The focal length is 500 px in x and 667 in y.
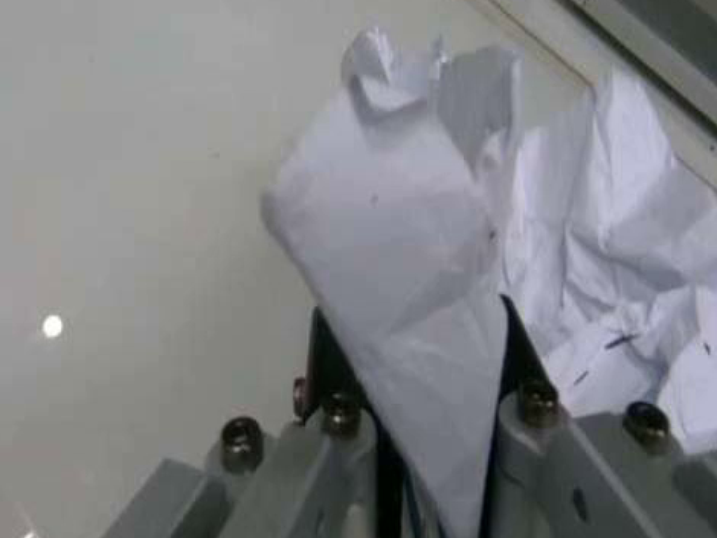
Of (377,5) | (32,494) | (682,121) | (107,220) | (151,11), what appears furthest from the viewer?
(682,121)

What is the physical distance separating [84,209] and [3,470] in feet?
0.17

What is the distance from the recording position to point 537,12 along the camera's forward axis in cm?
31.7

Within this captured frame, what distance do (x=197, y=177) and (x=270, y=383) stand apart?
0.172 feet

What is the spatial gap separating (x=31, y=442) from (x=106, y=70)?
0.09 metres

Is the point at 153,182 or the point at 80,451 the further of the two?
the point at 153,182

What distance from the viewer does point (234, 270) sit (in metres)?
0.13

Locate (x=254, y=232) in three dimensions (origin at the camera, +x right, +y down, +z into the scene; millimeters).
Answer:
(-29, -8, 136)

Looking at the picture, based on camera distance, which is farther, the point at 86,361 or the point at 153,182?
the point at 153,182

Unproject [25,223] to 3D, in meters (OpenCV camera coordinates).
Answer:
(-0.077, -0.008, 0.111)

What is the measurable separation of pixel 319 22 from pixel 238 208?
9.7 centimetres

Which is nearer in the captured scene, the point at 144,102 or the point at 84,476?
the point at 84,476

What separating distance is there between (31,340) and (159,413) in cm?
2.8

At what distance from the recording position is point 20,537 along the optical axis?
81 millimetres

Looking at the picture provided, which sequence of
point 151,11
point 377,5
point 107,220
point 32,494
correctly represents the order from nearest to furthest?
point 32,494, point 107,220, point 151,11, point 377,5

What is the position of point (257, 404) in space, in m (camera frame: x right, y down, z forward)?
(-0.023, 0.023, 0.110)

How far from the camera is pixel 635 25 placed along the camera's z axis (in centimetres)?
32.8

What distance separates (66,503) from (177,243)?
0.05 meters

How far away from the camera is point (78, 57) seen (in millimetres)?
145

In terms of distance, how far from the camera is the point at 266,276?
0.424 feet

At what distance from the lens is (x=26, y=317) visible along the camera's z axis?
0.329ft

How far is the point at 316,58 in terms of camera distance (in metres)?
0.19

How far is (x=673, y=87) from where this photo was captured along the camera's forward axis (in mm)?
325
